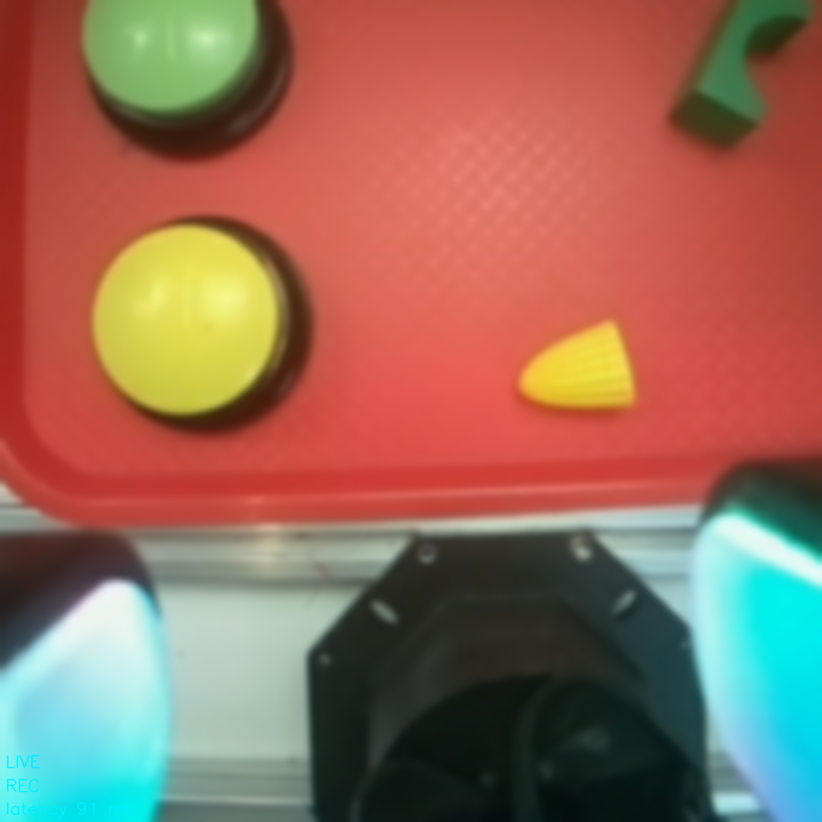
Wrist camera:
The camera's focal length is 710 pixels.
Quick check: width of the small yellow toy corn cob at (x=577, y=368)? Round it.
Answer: Somewhere near 3 centimetres.
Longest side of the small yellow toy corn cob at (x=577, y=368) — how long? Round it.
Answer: It measures roughly 5 centimetres.
